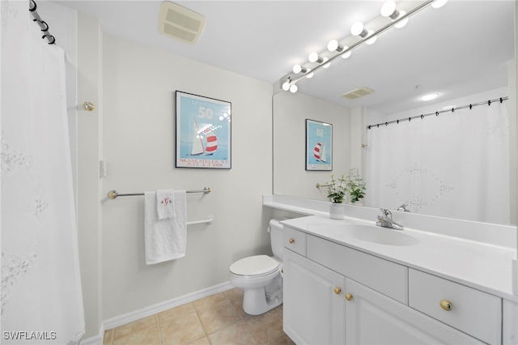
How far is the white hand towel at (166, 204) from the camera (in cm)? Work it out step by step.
Edges: (164, 189), (166, 219)
True size ≈ 24.3 cm
Size in the image = √((166 - 164)² + (219 - 189)²) = 30 px
Focal length ≈ 190 px
Distance from the camera = focal length × true size / size in the image = 190 × 24.3 / 30 = 153.9 cm
